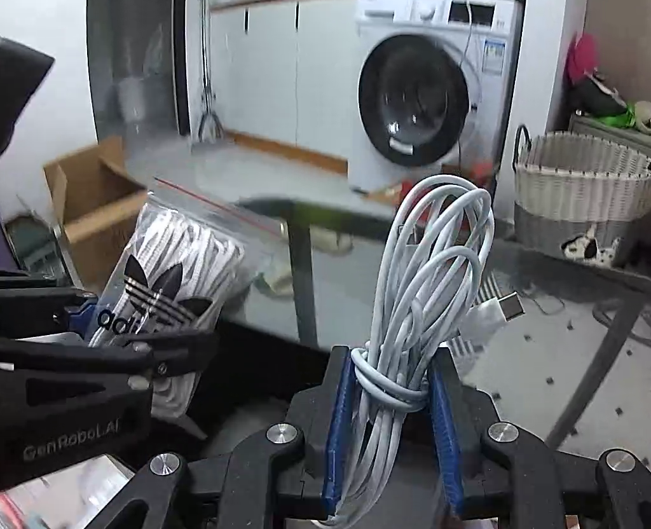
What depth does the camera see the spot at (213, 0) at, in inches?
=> Somewhere near 72.7 in.
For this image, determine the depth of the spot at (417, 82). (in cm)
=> It's 126.5 cm away.
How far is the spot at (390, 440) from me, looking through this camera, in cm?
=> About 10.7 cm from the camera.
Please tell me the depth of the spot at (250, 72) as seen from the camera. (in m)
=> Depth: 1.895 m.
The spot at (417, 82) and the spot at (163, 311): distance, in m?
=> Best guess: 1.347 m.
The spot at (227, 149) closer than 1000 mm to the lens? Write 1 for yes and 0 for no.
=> 0
